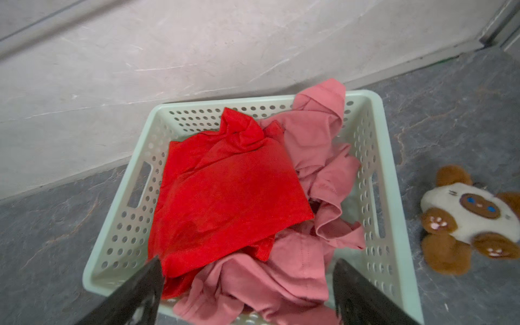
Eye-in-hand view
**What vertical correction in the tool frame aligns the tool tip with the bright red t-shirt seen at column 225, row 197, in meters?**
Down 0.054 meters

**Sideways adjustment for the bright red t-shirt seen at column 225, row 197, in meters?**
Left 0.028 meters

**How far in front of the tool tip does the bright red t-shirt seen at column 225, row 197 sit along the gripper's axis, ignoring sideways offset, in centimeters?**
About 12.7 centimeters

